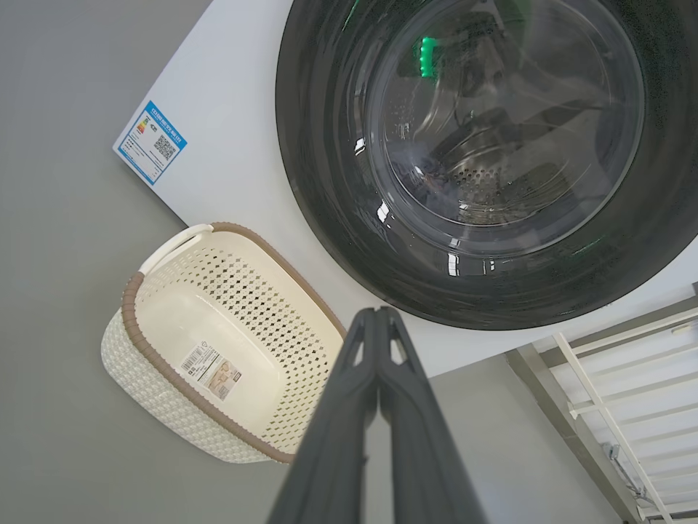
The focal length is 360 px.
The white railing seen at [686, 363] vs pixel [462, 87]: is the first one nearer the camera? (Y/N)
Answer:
N
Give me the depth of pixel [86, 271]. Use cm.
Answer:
Depth: 46.3 centimetres.
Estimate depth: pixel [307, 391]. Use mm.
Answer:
Its depth is about 531 millimetres.
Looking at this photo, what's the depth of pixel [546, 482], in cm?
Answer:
It's roughly 115.8 centimetres from the lens.
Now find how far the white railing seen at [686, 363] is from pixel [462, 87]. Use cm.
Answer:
About 160.2 centimetres, straight-line.
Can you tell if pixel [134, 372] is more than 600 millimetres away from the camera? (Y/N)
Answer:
N
